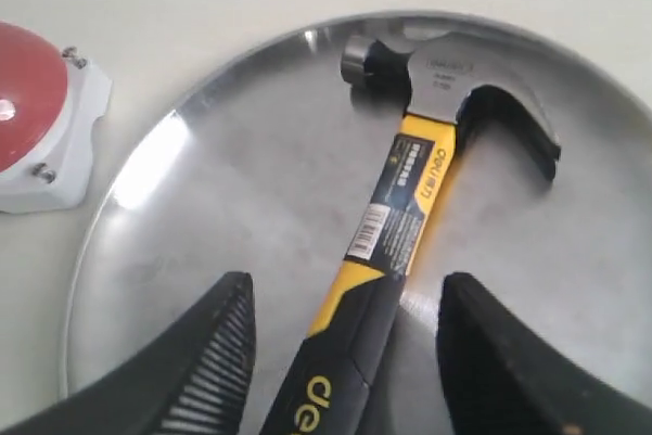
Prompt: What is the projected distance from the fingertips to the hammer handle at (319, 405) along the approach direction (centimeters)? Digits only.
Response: 3.8

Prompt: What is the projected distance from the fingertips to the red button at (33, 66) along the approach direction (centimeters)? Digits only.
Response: 15.4

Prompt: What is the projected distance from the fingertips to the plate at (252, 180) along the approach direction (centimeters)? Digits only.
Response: 13.7

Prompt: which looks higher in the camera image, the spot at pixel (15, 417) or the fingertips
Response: The fingertips.

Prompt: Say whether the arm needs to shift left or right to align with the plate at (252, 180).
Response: left

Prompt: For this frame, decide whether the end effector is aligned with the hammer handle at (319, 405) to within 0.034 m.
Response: No.

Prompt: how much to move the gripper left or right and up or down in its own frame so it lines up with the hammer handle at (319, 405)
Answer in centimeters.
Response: 0.8 to the left, 6.6 down

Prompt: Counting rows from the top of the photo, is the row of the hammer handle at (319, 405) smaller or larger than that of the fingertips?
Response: Larger.

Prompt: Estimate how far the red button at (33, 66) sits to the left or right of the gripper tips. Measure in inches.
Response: 5.7 to the left

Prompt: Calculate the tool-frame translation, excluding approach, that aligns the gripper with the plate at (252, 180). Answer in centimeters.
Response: 4.3 to the left, 2.6 down

